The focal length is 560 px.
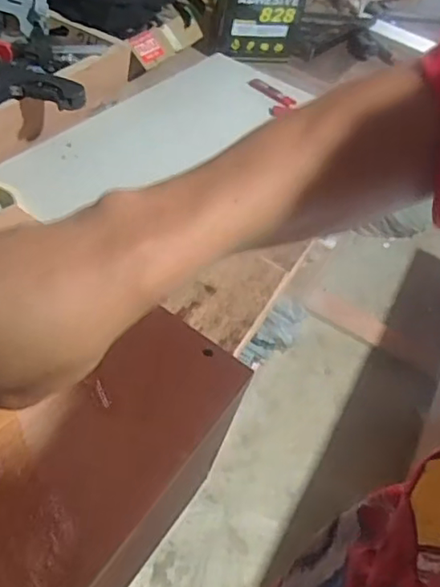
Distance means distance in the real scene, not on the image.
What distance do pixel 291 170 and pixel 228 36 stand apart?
990mm

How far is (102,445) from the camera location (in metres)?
0.350

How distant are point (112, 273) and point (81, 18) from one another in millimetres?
859

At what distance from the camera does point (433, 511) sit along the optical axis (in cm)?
30.7

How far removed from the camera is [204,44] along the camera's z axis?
1.134 metres

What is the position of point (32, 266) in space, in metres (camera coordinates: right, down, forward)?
(-0.081, -0.013, 0.234)

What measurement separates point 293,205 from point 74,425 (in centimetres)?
19.0

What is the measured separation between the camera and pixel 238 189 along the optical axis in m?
0.270

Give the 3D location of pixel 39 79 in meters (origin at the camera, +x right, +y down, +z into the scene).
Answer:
(-0.250, -0.296, 0.719)

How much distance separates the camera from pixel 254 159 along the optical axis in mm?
286

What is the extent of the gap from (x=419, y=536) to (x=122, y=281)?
0.192m

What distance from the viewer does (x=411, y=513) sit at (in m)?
0.317

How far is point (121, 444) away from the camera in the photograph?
1.159ft

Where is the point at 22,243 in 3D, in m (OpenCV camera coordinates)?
(-0.088, -0.023, 0.240)

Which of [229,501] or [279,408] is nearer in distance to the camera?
[229,501]

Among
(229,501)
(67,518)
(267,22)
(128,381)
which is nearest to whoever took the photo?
(67,518)

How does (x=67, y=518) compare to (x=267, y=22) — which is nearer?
(x=67, y=518)

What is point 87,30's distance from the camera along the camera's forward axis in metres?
0.933

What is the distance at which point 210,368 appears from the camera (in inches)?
16.13

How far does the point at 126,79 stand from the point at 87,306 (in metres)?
0.812

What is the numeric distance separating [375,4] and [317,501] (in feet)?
4.369

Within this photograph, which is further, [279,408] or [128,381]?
[279,408]

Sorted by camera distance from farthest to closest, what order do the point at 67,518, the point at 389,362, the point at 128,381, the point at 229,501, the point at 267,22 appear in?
the point at 389,362 → the point at 229,501 → the point at 267,22 → the point at 128,381 → the point at 67,518
